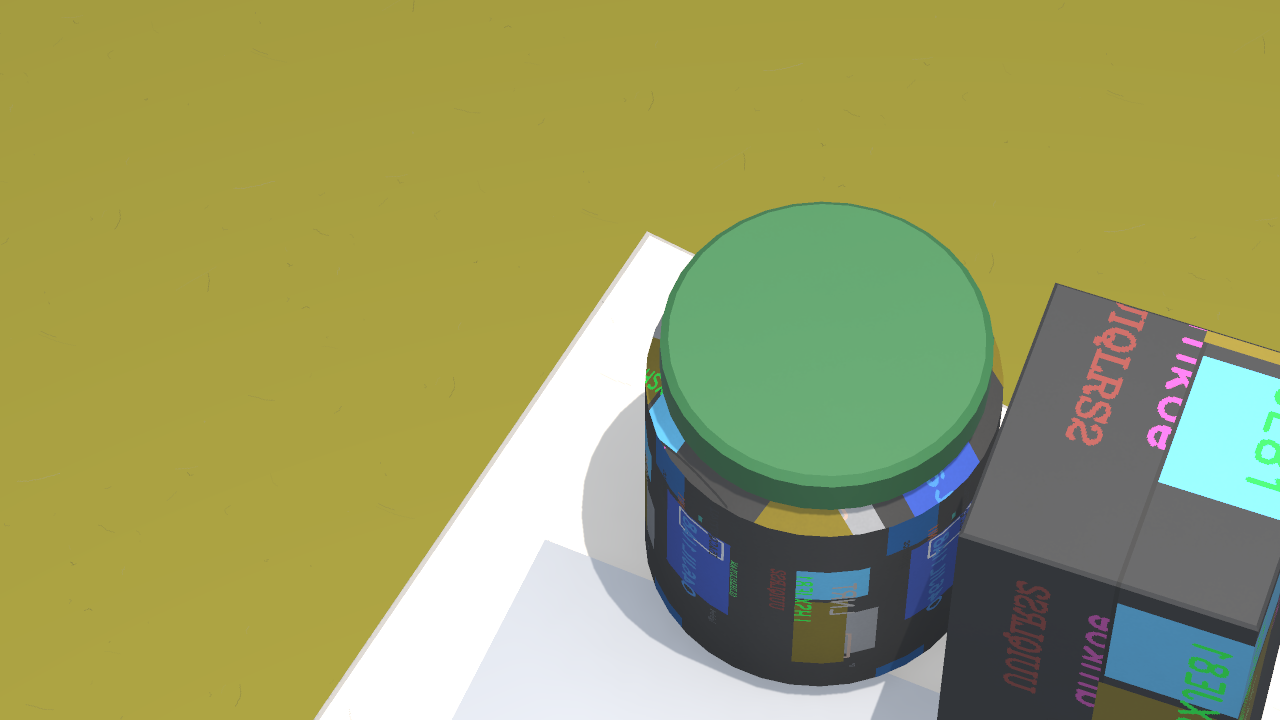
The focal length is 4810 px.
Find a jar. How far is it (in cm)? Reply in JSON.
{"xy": [816, 441], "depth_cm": 115.3}
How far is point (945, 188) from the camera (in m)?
2.173
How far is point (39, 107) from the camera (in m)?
2.196
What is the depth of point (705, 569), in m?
1.200
